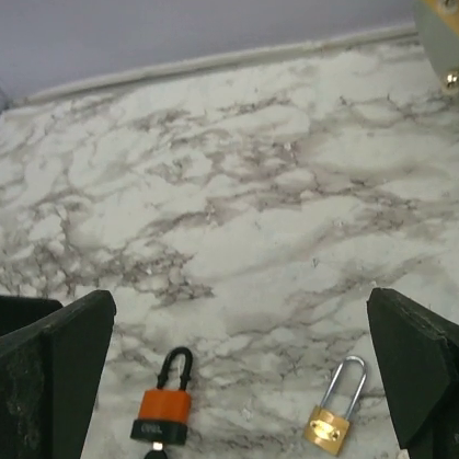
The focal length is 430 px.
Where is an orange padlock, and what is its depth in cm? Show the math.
Position in the image: (164, 409)
Edge pixels: (157, 442), (168, 354)
Size in pixels = sqrt((168 - 157)^2 + (442 - 354)^2) = 89 px
Physical size: about 7.9 cm
Distance = focal length * physical size / size in pixels = 430 * 7.9 / 89 = 38.2 cm
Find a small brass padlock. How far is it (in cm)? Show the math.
Position in the image: (325, 428)
Edge pixels: (319, 446), (359, 357)
Size in pixels = sqrt((359 - 319)^2 + (446 - 357)^2) = 98 px
Physical size: about 7.3 cm
Distance = focal length * physical size / size in pixels = 430 * 7.3 / 98 = 32.0 cm
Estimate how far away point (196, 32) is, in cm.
59.7
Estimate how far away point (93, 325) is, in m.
0.130
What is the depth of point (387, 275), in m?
0.367
